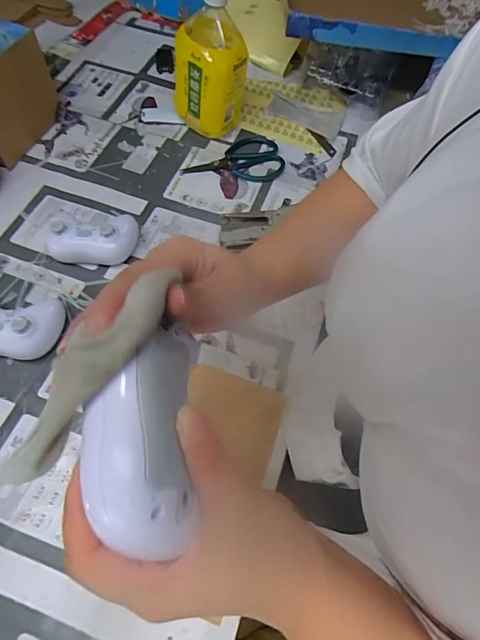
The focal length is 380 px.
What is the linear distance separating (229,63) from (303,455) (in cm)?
49.7

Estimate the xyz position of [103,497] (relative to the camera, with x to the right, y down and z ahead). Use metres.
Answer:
(-0.052, 0.066, 0.155)

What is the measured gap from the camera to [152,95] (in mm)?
648

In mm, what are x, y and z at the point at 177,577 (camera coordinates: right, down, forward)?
(-25, 102, 165)

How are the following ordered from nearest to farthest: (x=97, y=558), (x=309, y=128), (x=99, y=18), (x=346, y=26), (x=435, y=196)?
(x=97, y=558), (x=435, y=196), (x=346, y=26), (x=309, y=128), (x=99, y=18)

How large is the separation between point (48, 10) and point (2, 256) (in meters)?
0.620

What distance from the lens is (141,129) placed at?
61.3 cm

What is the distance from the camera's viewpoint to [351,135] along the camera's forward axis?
0.634 meters

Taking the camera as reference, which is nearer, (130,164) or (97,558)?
(97,558)

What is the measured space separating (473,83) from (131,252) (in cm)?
40.9

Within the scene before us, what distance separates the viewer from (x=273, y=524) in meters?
0.184

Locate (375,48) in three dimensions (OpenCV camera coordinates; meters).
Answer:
(0.213, -0.431, 0.562)

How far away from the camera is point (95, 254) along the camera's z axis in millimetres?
476

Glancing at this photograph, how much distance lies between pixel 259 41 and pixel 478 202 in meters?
0.709

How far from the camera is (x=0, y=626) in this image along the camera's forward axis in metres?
0.344

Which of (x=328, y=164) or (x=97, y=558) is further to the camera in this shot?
(x=328, y=164)

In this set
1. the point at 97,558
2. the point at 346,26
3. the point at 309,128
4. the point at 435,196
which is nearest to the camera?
the point at 97,558

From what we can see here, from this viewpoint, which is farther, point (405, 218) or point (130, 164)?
point (130, 164)

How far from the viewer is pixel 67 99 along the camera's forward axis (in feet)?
2.103

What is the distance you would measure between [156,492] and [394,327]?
125 millimetres

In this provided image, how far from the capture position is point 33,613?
35.0cm

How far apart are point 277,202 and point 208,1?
26.9cm

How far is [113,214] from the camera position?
538 millimetres
